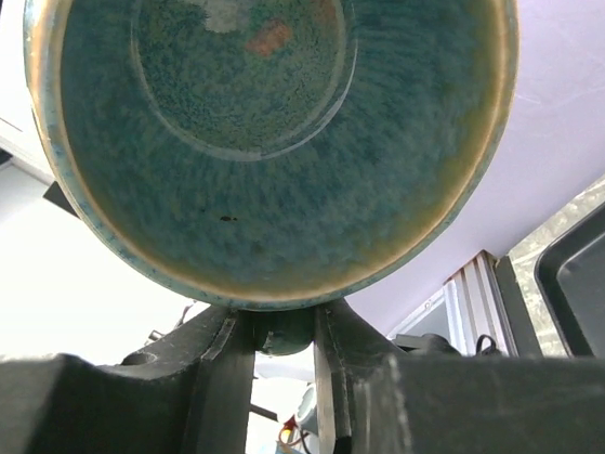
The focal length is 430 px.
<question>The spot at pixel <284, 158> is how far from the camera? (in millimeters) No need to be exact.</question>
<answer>Roughly 140 millimetres from the viewpoint.</answer>
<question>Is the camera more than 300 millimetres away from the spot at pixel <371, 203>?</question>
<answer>no</answer>
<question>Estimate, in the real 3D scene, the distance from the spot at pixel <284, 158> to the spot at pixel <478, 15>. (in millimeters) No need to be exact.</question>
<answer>Around 68 millimetres.</answer>
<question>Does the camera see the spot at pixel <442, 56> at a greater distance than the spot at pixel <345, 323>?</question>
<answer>yes</answer>
